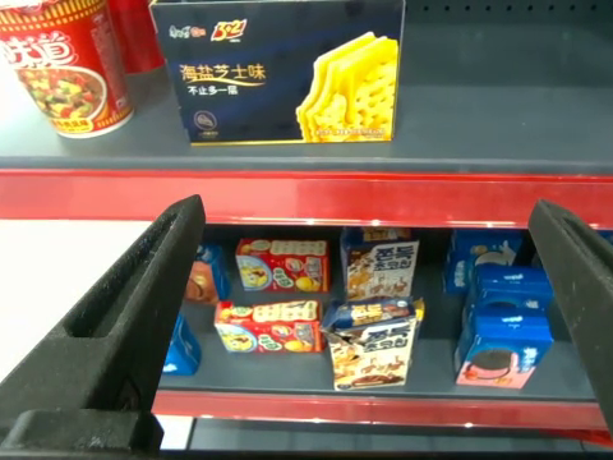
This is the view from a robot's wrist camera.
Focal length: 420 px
The actual distance between the spot at pixel (248,272) and the spot at pixel (279,243) is close to 7 centimetres.
In this image, the depth of the spot at pixel (279,243) is roughly 68 centimetres.
The navy cracker box at (290,69) lies at roughly 29 centimetres from the camera.
The extra depth of the spot at pixel (404,330) over the spot at pixel (210,54) is 22 centimetres.
The spot at pixel (215,138) sits 33 centimetres from the camera.
The spot at pixel (535,64) is at a depth of 41 centimetres.
The real-world distance between the spot at pixel (181,33) and the navy cracker box at (290,69) is approximately 7 centimetres.
